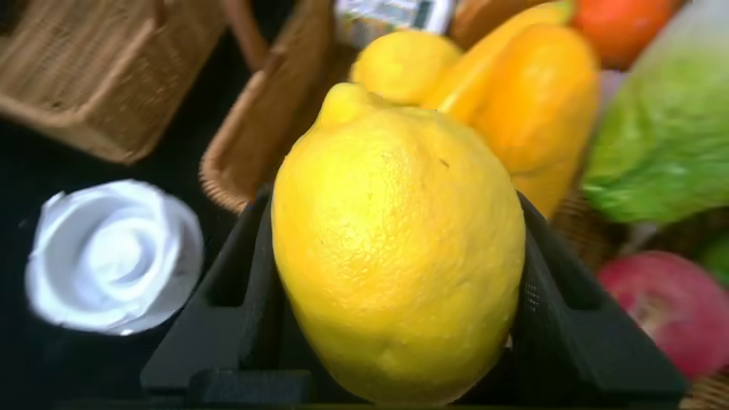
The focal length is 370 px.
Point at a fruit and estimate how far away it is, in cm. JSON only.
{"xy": [399, 216], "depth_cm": 7.7}
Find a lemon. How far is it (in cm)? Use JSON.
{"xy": [403, 62], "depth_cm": 23.6}
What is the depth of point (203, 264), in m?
0.269
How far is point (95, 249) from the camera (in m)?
0.255
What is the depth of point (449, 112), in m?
0.205
